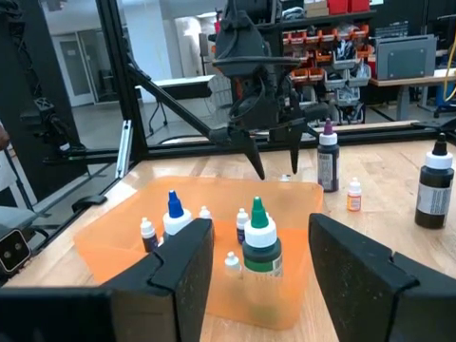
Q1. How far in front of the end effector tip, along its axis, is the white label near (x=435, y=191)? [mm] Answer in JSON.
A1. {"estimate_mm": 246}

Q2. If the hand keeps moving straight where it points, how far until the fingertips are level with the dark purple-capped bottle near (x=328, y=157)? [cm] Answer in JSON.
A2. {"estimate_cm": 37.4}

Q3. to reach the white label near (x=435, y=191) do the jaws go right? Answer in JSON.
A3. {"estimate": true}

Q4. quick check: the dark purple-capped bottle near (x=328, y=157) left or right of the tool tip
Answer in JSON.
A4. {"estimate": "right"}

